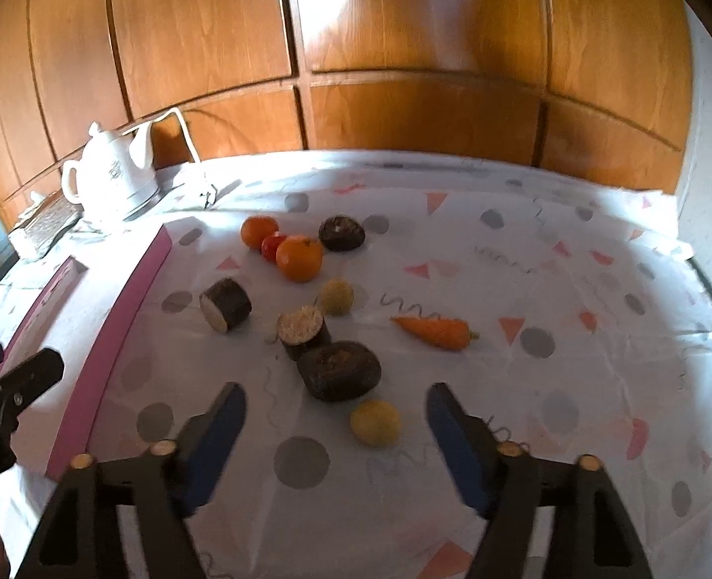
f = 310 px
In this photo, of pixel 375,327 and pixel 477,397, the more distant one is pixel 375,327.
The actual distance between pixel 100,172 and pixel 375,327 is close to 49.0 centimeters.
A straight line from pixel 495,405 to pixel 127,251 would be 41.9 centimeters long.
